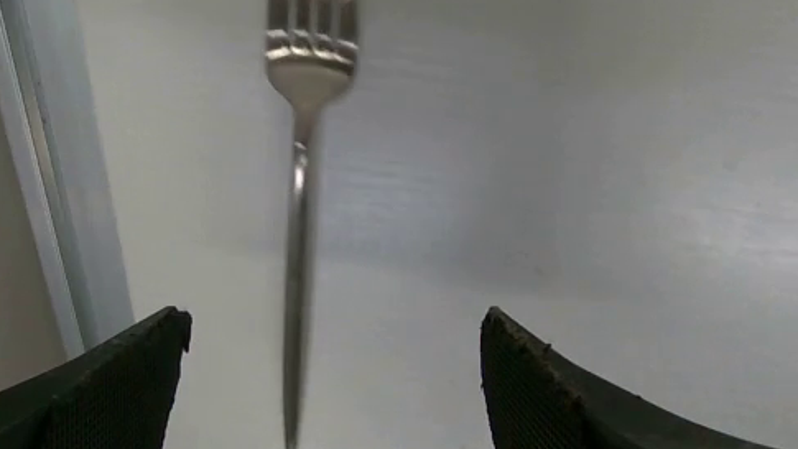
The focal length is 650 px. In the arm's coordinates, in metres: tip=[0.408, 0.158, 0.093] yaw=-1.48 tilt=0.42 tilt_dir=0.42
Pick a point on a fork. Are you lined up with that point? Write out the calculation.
Fork: at (301, 160)
Where the gripper would land: (370, 190)
Error right in the picture ≈ -0.023 m
Error up in the picture ≈ 0.009 m
Picture right, in the arm's axes = (cos(yaw), sin(yaw)) = (cos(-1.48), sin(-1.48)) = (0.091, -0.996)
Picture up, in the arm's axes = (-sin(yaw), cos(yaw)) = (0.996, 0.091)
Move = error right × picture right + error up × picture up = -0.023 × (0.091, -0.996) + 0.009 × (0.996, 0.091) = (0.007, 0.024) m
Goal = tip + move = (0.408, 0.158) + (0.007, 0.024) = (0.415, 0.182) m
Distance to move = √(0.007² + 0.024²) = 0.025 m
Lined up (within 0.02 m)? 0.025 ≥ 0.02, so no
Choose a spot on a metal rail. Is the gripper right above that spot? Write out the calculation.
Metal rail: at (41, 92)
Where the gripper would land: (370, 190)
Error right in the picture ≈ -0.112 m
Error up in the picture ≈ 0.028 m
Picture right, in the arm's axes = (cos(yaw), sin(yaw)) = (cos(-1.48), sin(-1.48)) = (0.091, -0.996)
Picture up, in the arm's axes = (-sin(yaw), cos(yaw)) = (0.996, 0.091)
Move = error right × picture right + error up × picture up = -0.112 × (0.091, -0.996) + 0.028 × (0.996, 0.091) = (0.018, 0.114) m
Goal = tip + move = (0.408, 0.158) + (0.018, 0.114) = (0.426, 0.272) m
Distance to move = √(0.018² + 0.114²) = 0.115 m
Lined up (within 0.02 m)? 0.115 ≥ 0.02, so no
